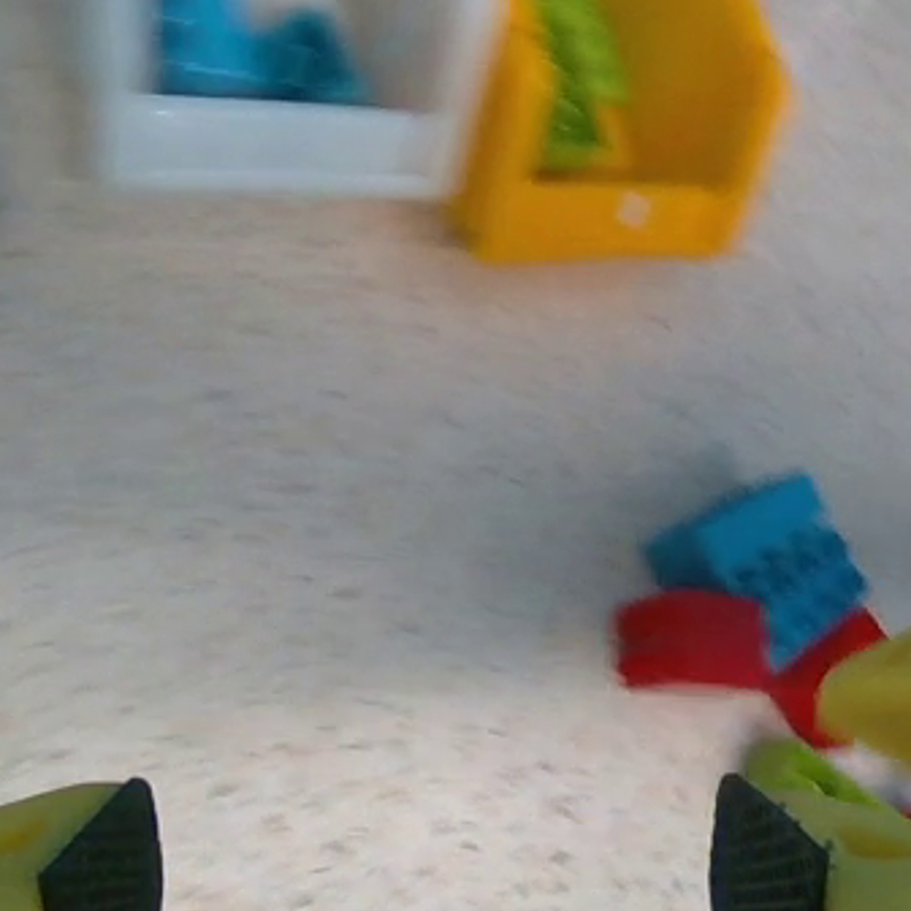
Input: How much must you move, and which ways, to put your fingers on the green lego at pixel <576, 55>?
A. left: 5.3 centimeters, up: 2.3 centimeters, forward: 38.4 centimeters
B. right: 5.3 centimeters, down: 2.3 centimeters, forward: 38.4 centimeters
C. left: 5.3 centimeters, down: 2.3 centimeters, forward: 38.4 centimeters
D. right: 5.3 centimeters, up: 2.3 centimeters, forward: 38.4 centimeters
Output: D
